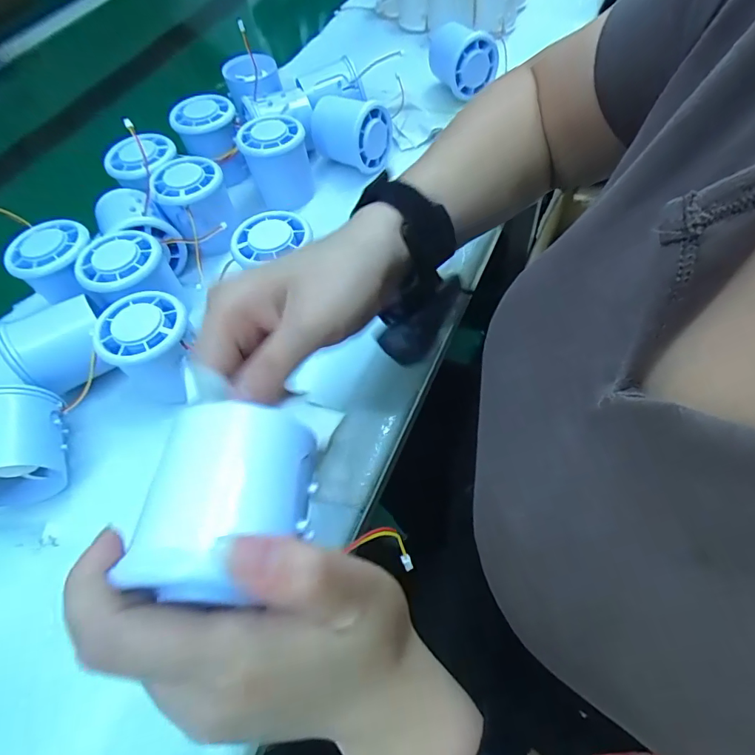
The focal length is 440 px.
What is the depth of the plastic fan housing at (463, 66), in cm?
46.8
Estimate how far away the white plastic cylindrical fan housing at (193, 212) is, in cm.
36.6
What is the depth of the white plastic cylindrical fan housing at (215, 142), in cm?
40.9
